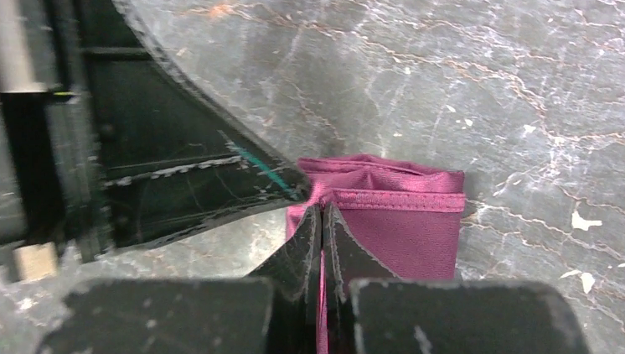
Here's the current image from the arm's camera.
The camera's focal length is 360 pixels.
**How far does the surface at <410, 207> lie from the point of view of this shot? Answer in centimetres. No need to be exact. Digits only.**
15

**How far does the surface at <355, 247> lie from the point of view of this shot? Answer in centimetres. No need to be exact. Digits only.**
10

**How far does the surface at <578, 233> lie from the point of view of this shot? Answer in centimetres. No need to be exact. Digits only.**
15

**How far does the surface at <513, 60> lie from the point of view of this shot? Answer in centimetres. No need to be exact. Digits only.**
17

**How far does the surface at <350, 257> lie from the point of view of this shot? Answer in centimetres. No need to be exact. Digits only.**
9

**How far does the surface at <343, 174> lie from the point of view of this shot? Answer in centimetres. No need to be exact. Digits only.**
17

